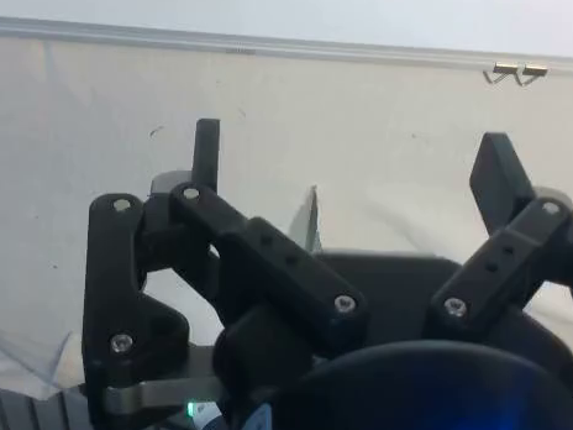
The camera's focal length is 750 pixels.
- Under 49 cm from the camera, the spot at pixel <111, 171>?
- no
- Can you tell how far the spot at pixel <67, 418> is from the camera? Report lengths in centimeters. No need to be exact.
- about 99 cm
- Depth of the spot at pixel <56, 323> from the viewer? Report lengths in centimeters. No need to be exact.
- about 84 cm
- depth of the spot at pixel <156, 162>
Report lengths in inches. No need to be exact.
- about 27 in
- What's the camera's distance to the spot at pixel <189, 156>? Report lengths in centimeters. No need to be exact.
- about 68 cm
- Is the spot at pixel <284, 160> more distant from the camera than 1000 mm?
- no
